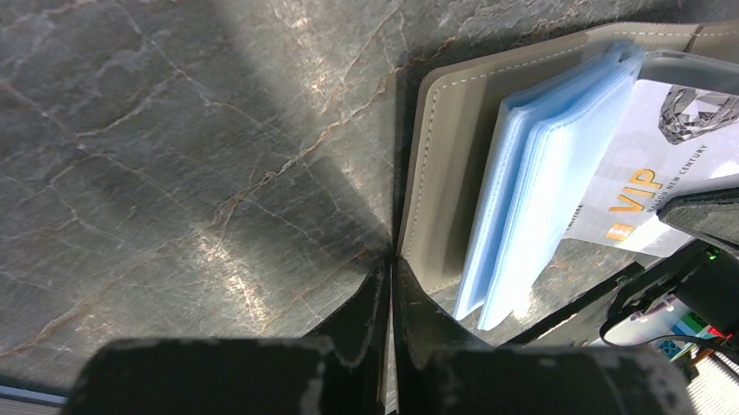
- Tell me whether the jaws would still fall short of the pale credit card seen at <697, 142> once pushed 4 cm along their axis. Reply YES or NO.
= NO
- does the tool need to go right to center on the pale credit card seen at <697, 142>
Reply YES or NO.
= YES
